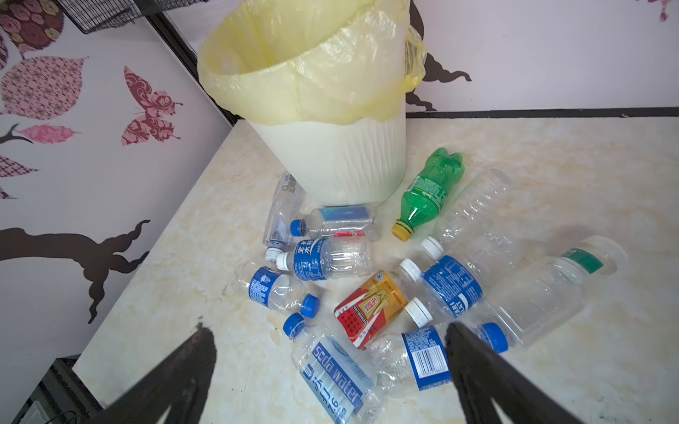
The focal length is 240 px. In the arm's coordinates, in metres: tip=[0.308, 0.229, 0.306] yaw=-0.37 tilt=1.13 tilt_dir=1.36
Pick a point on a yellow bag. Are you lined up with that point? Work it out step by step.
Yellow bag: pixel (321, 60)
Spot straight below the gripper: (396, 370)
Offset right in the image ≈ -0.001 m
Offset up in the image ≈ 0.201 m
Image right, in the arm's axes = (cos(yaw), sin(yaw)) = (cos(-0.37), sin(-0.37)) = (0.932, -0.362)
Image up, in the arm's axes = (-sin(yaw), cos(yaw)) = (0.362, 0.932)
Move = offset right × image right + offset up × image up = -0.001 × (0.932, -0.362) + 0.201 × (0.362, 0.932) = (0.072, 0.188) m
Target = tip + move = (0.308, 0.229) + (0.072, 0.188) = (0.380, 0.417) m
Distance to move = √(0.072² + 0.188²) = 0.201 m
Lined up (within 0.02 m)? 0.201 ≥ 0.02, so no
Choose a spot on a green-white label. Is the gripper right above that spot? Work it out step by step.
Green-white label: pixel (423, 184)
Spot straight below the gripper: (396, 370)
Offset right in the image ≈ 0.084 m
Offset up in the image ≈ 0.227 m
Image right, in the arm's axes = (cos(yaw), sin(yaw)) = (cos(-0.37), sin(-0.37)) = (0.932, -0.362)
Image up, in the arm's axes = (-sin(yaw), cos(yaw)) = (0.362, 0.932)
Move = offset right × image right + offset up × image up = 0.084 × (0.932, -0.362) + 0.227 × (0.362, 0.932) = (0.160, 0.181) m
Target = tip + move = (0.308, 0.229) + (0.160, 0.181) = (0.468, 0.410) m
Distance to move = √(0.160² + 0.181²) = 0.242 m
Lined up (within 0.02 m)? 0.242 ≥ 0.02, so no
